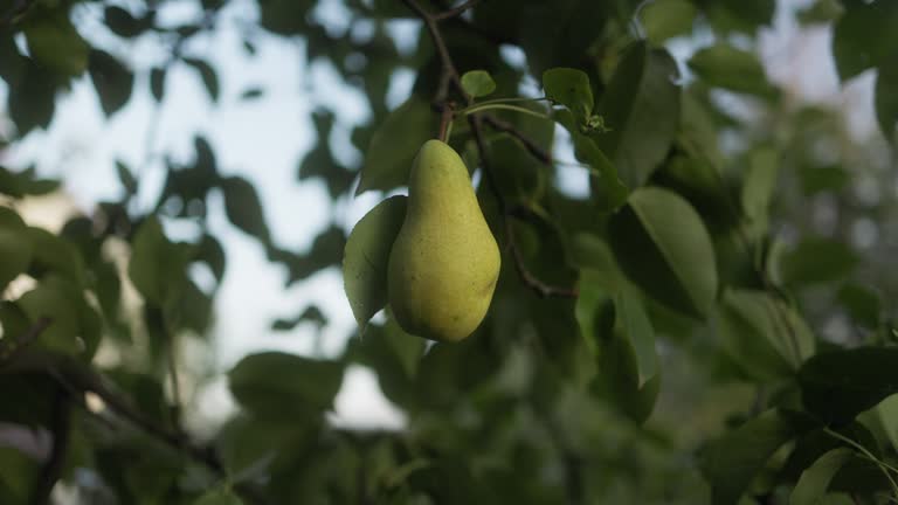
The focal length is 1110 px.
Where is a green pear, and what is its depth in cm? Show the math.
Pixel: (441, 250)
Edges: (439, 140), (441, 339)
Span in pixels = sqrt((441 - 439)**2 + (339 - 140)**2) = 199 px
Physical span ~ 8.5 cm
Depth = focal length * physical span / span in pixels = 1110 * 8.5 / 199 = 47.4 cm
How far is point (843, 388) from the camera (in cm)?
56.2
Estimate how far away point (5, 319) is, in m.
0.643
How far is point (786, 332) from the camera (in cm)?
69.3
